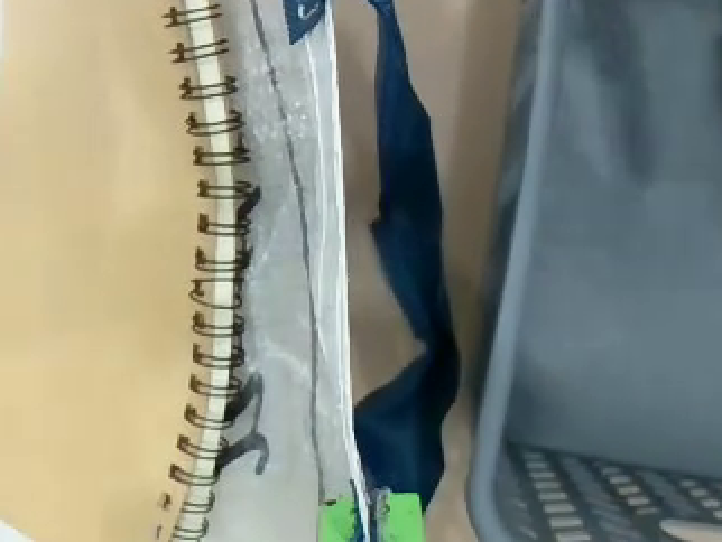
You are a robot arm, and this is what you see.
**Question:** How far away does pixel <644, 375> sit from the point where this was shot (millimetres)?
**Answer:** I'd say 339 millimeters.

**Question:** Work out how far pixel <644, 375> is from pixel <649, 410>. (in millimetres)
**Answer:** About 16 millimeters.

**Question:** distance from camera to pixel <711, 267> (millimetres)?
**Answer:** Around 340 millimeters.

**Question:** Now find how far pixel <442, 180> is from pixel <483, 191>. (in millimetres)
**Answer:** Roughly 18 millimeters in a straight line.

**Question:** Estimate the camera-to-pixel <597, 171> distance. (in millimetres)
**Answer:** Approximately 340 millimeters.

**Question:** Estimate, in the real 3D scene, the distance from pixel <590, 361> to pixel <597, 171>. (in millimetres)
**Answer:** Around 82 millimeters, point to point.

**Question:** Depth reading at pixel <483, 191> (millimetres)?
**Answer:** 348 millimeters.

